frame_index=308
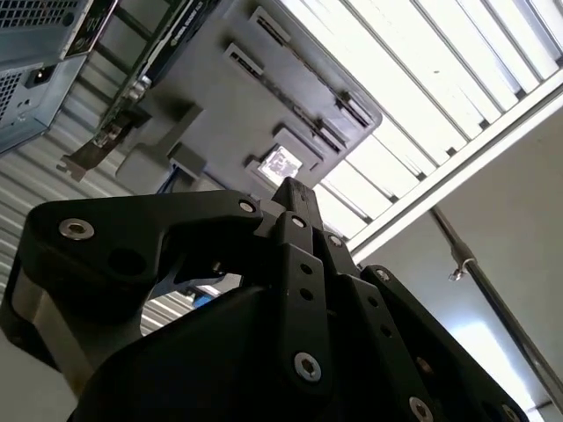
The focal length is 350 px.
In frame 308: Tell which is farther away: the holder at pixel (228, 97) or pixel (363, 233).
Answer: Pixel (363, 233) lies farther out.
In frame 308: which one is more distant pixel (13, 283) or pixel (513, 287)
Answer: Pixel (513, 287) is deeper.
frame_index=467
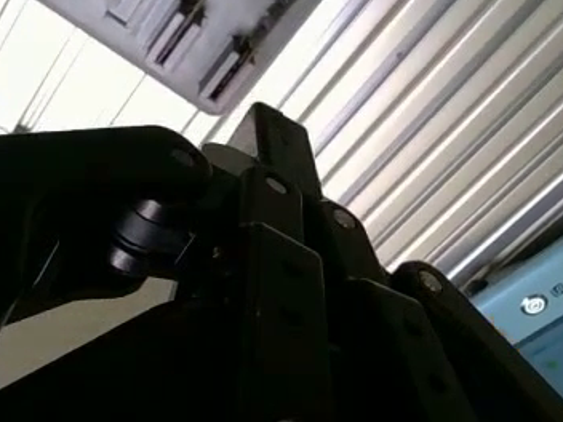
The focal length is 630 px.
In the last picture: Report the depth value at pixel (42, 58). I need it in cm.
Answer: Looks like 35.9 centimeters.
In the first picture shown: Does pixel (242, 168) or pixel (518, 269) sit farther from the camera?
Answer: I think pixel (518, 269).
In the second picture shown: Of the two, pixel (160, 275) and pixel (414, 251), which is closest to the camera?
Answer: The closer one is pixel (160, 275).
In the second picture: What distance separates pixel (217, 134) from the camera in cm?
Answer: It's about 39.4 centimeters away.
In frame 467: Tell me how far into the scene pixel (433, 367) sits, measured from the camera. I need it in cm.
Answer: That's 9.0 centimeters.
